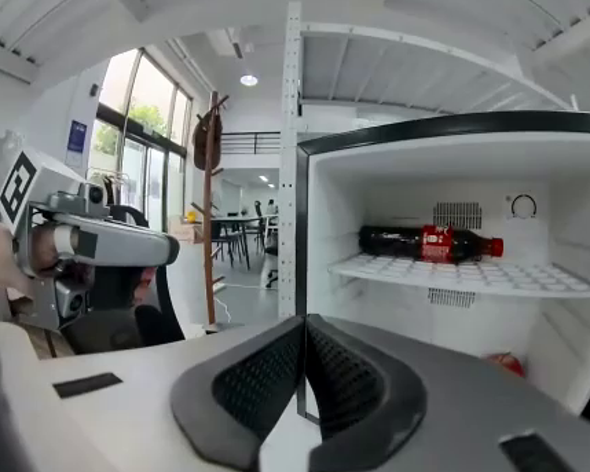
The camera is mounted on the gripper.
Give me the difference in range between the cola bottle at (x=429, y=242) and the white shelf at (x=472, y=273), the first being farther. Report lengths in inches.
2.3 inches
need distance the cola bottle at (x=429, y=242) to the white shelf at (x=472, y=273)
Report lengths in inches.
3.1 inches
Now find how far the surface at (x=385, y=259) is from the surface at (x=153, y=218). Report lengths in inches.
210.8 inches
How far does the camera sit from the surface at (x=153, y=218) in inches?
172.7 inches
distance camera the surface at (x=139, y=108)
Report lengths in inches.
131.1 inches
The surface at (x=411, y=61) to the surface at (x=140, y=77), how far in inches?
203.4 inches
